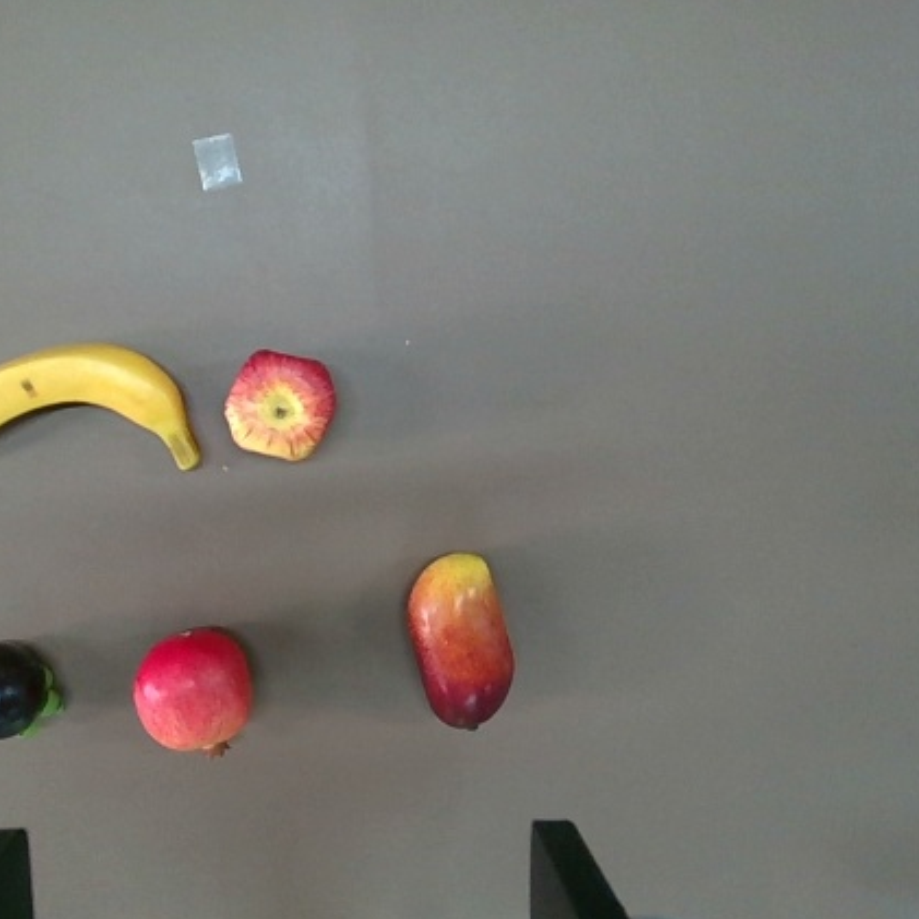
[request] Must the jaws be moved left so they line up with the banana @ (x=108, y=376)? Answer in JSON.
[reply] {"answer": true}
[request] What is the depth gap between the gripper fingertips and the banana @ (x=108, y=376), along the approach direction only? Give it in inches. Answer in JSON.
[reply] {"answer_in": 14}
